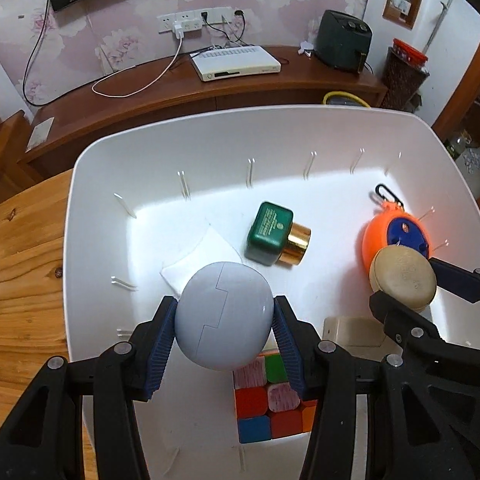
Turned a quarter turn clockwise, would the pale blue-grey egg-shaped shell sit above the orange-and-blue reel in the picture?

yes

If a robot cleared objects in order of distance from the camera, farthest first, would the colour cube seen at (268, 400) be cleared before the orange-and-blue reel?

no

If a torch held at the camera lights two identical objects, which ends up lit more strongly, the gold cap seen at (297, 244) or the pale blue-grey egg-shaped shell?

the pale blue-grey egg-shaped shell

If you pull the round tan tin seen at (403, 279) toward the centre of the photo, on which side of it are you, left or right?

left

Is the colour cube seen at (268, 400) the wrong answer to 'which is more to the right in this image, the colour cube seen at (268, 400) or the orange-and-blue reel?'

yes

